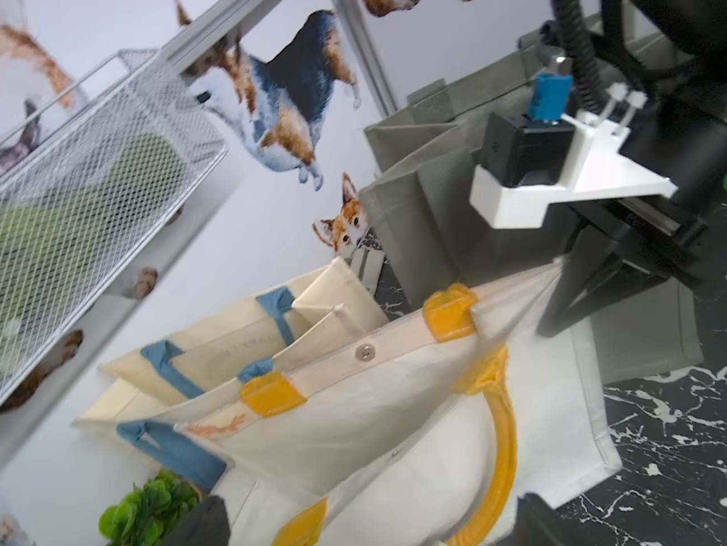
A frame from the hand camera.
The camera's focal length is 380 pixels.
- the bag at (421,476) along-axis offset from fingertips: 14.1 cm.
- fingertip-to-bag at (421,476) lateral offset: 3.6 cm right.
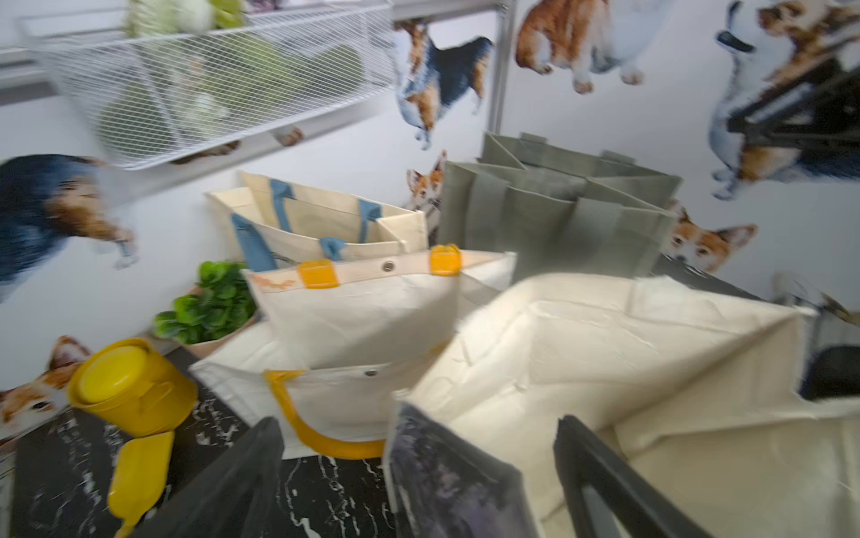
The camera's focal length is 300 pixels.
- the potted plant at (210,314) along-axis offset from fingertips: 27.6 cm.
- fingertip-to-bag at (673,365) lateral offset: 23.4 cm right.
